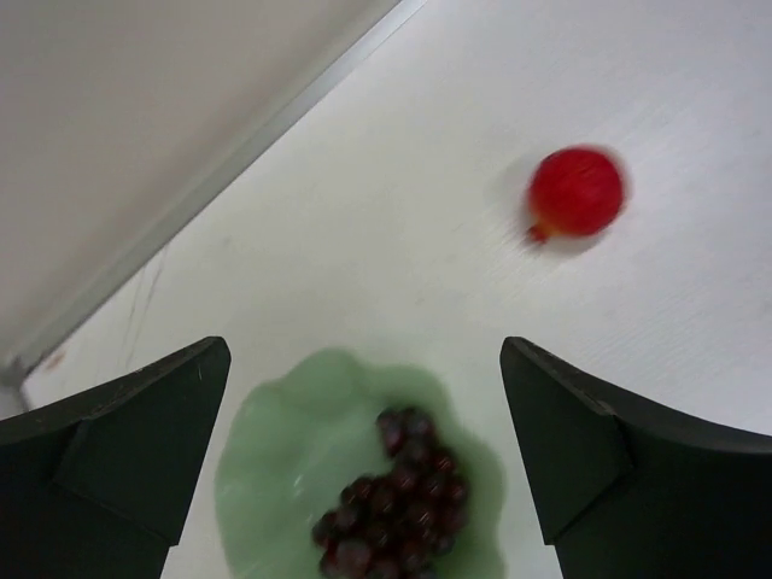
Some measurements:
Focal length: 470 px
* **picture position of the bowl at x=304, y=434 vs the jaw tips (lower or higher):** lower
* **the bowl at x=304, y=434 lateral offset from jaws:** left by 5.6 cm
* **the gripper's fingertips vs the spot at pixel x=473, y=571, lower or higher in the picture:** higher
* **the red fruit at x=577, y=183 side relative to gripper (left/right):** right
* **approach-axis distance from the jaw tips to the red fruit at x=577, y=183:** 17.4 cm
